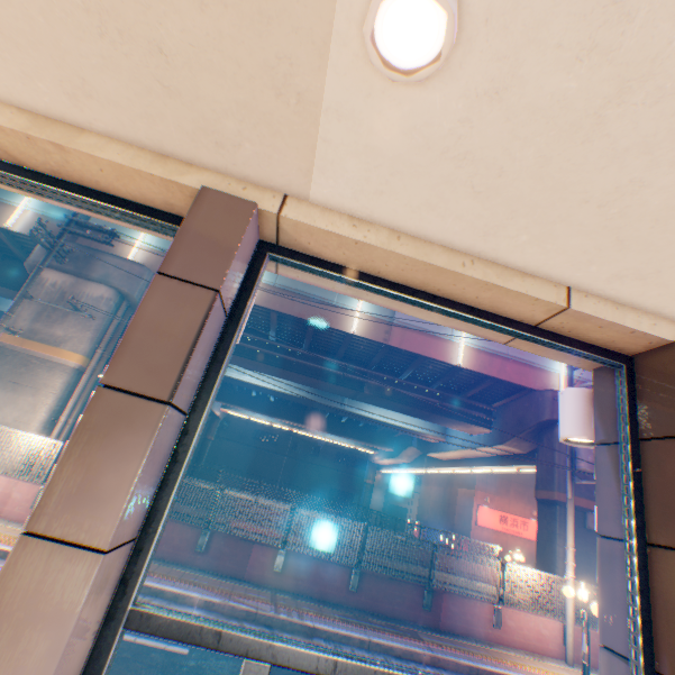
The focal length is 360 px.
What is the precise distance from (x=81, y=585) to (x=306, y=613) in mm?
9740

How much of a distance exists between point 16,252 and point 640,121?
73.8 ft

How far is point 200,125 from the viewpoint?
176 cm

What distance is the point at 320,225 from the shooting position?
2016 mm

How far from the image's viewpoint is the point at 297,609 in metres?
9.06

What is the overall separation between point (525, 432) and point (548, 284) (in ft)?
56.0

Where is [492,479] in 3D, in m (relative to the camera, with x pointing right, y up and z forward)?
(13.55, -12.37, 31.47)

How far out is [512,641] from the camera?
10872mm

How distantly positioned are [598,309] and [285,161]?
198cm

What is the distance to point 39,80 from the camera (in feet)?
5.74

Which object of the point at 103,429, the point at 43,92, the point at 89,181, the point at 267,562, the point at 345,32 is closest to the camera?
the point at 345,32

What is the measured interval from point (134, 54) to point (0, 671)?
2316mm

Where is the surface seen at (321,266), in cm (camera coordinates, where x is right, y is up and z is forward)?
(-10, 44, 223)

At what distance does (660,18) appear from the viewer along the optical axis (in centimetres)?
103

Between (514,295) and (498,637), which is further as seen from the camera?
(498,637)

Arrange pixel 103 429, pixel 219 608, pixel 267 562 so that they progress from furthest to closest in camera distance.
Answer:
pixel 267 562, pixel 219 608, pixel 103 429

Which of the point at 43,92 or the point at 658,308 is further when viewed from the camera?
the point at 658,308

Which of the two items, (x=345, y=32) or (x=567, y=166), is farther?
(x=567, y=166)

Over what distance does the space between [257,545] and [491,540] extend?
26.5 meters

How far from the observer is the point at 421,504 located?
40020 mm

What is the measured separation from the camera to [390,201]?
190 cm

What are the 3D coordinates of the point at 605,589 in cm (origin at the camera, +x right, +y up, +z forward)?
(157, -147, 211)

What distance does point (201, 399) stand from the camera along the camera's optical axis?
1844mm
